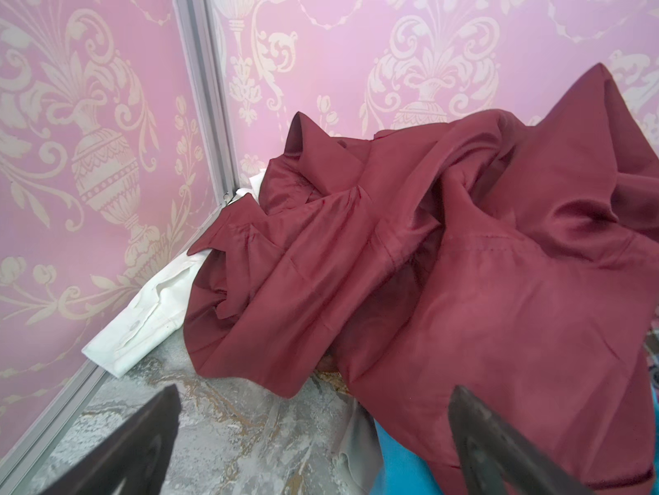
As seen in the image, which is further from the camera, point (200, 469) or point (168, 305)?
point (168, 305)

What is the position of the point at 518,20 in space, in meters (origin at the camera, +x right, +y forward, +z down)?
(0.218, 0.331, -0.247)

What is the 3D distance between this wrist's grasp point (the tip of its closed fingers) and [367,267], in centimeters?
12.3

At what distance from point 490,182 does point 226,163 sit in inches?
16.36

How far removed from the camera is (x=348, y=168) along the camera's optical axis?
30.6cm

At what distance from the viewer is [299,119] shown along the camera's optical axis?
1.163ft

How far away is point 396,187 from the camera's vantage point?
0.26 meters

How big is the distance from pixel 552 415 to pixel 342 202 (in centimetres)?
20.6

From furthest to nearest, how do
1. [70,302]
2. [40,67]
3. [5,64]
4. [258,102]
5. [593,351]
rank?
[258,102] > [70,302] > [40,67] > [5,64] > [593,351]

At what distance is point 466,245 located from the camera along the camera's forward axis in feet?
0.56

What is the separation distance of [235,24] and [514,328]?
46.5 cm

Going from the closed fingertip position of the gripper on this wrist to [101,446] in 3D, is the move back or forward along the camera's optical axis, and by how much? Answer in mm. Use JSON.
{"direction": "back", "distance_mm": 30}

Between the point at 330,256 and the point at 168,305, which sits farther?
the point at 168,305

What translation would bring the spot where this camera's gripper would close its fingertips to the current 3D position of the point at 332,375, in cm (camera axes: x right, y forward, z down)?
(0.8, 12.8, 4.6)

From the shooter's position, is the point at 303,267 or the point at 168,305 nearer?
the point at 303,267

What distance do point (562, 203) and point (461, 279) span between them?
83 mm

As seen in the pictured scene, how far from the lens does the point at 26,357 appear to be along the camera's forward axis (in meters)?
0.24

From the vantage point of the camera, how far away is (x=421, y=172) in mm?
226

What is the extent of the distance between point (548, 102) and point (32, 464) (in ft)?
2.08

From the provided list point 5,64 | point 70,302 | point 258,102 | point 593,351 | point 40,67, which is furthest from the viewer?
point 258,102

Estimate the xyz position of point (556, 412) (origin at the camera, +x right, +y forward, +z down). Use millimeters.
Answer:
(114, 148, 77)

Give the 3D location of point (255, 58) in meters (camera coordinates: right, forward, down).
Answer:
(-0.112, 0.402, -0.263)

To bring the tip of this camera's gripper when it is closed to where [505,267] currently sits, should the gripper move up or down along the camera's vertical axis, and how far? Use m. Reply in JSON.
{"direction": "up", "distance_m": 0.039}

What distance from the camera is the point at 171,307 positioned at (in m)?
0.29

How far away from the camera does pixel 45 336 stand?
0.833ft

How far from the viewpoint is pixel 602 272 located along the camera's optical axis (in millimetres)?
168
